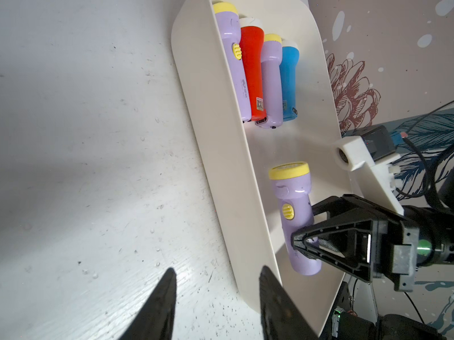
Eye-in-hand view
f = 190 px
Seen from the wrist camera, the lilac flashlight seen at column 291, row 188 is offset from the fingertips by 8.0 centimeters right.
The depth at the lilac flashlight seen at column 291, row 188 is 20.7 centimeters.
